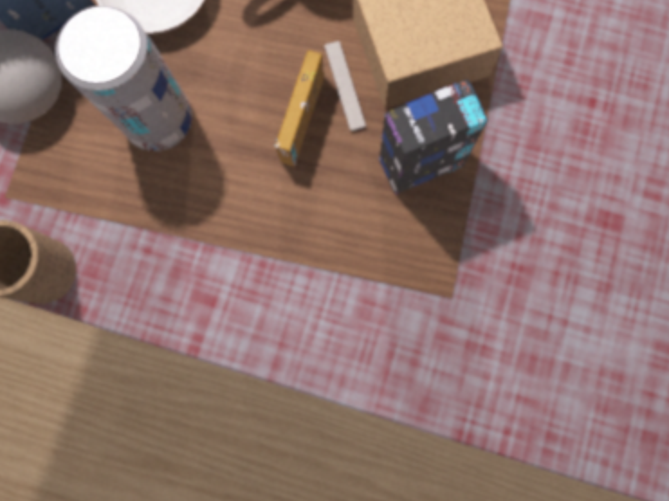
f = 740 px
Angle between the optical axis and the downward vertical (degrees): 9
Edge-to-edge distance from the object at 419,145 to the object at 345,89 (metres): 0.027
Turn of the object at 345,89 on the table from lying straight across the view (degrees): 74
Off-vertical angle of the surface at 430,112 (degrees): 90
